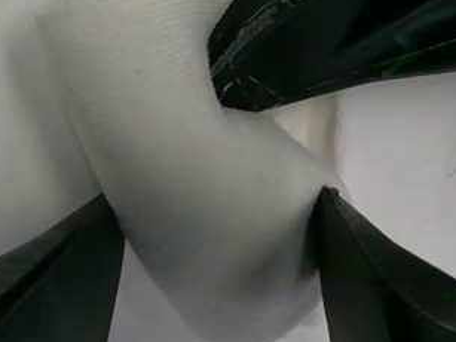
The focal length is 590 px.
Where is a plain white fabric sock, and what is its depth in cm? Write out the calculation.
Location: (213, 191)
Edge pixels: (105, 195), (269, 117)
Apparent span = √((269 - 105)² + (195 - 117)²) = 182 px
Real span ≈ 4.3 cm
Distance from the camera = focal length · real span / apparent span = 590 · 4.3 / 182 = 13.9 cm
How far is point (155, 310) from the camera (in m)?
0.17
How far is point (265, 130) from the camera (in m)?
0.14
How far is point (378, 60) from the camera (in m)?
0.13
